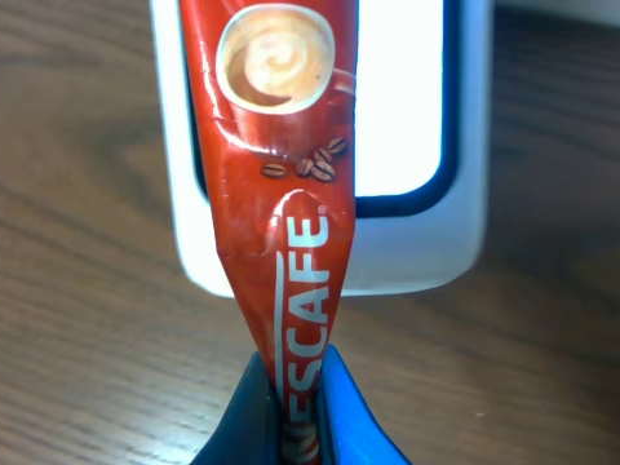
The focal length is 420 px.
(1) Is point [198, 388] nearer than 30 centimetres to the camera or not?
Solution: Yes.
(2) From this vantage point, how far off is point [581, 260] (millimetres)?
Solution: 177 millimetres.
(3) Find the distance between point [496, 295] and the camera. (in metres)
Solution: 0.176 metres.
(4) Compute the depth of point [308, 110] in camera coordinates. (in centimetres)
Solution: 6.9 centimetres.
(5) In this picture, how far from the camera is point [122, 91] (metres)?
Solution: 0.189 metres.
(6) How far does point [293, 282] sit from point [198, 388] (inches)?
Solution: 4.9 inches.
